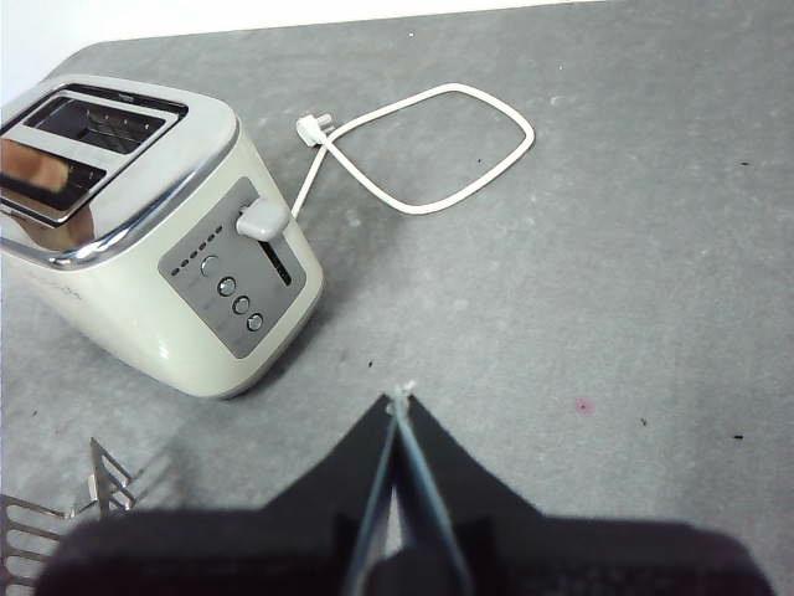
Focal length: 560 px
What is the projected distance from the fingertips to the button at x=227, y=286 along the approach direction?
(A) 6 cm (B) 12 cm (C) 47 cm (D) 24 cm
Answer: (D)
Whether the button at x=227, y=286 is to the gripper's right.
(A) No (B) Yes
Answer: (A)
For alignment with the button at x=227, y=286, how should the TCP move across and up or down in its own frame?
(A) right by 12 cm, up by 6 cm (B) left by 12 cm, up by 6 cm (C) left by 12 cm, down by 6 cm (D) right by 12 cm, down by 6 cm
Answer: (C)
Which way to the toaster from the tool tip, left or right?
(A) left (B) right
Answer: (A)
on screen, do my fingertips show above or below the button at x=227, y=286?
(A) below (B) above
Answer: (A)
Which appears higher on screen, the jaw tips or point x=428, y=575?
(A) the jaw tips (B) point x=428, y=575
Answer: (A)
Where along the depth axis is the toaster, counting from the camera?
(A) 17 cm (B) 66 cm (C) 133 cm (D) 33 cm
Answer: (D)
